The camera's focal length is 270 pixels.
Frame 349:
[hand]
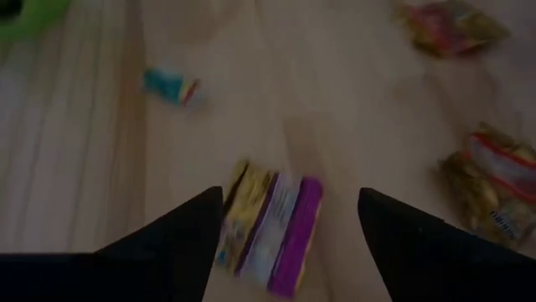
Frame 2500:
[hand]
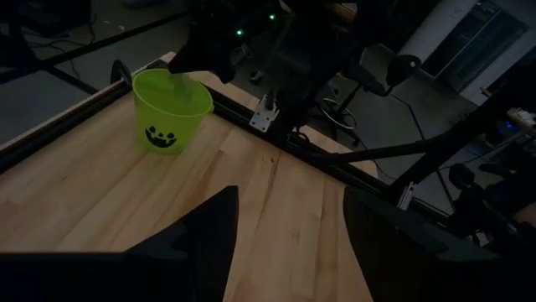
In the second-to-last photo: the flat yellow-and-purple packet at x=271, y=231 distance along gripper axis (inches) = 2.3
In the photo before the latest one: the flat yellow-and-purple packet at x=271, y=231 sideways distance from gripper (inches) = left by 0.4
